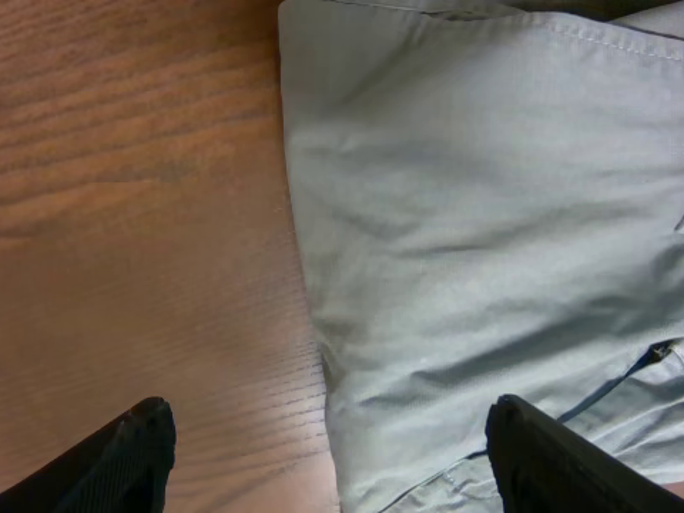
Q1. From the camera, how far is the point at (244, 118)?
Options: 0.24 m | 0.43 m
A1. 0.24 m

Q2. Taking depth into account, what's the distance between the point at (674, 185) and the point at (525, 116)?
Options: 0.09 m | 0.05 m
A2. 0.09 m

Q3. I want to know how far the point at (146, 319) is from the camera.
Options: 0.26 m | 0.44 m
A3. 0.26 m

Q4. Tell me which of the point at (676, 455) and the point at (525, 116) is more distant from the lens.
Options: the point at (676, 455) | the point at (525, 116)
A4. the point at (676, 455)

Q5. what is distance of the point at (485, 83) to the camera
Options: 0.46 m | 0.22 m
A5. 0.22 m

